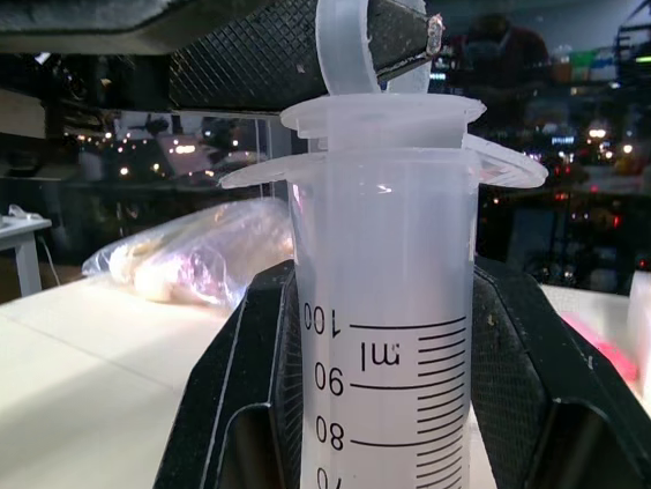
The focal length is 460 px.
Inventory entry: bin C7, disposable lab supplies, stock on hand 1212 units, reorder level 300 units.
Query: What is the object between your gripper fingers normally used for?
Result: It is normally used for drawing up, measuring and dispensing liquids.
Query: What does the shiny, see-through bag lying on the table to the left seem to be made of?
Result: It seems to be made of thin clear plastic.
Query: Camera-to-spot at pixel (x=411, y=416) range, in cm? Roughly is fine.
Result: 8 cm.
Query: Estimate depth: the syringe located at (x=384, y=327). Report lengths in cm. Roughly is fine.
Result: 8 cm.
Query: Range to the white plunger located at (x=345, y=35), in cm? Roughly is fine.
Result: 8 cm.
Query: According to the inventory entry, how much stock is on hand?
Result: 1212 units
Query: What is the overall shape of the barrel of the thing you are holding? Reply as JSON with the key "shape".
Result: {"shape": "cylinder"}
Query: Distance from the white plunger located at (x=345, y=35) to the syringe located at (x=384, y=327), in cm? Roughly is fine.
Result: 5 cm.
